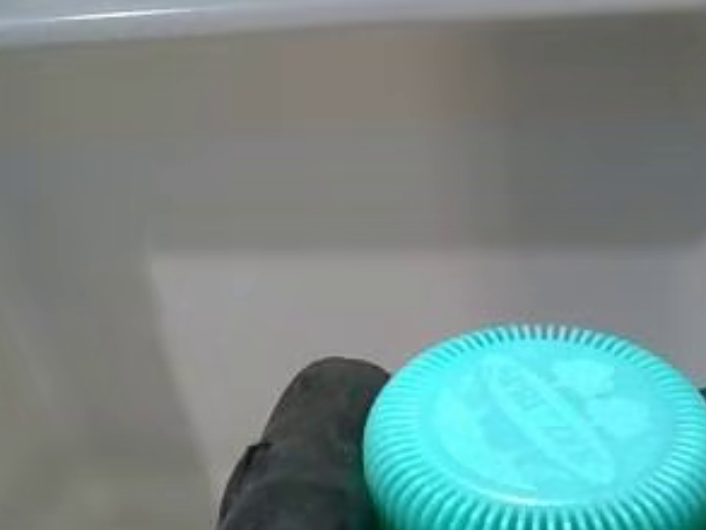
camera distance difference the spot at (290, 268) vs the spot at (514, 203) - 5.5 centimetres
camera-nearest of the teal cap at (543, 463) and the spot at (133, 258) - The teal cap at (543, 463)
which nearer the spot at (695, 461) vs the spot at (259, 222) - The spot at (695, 461)
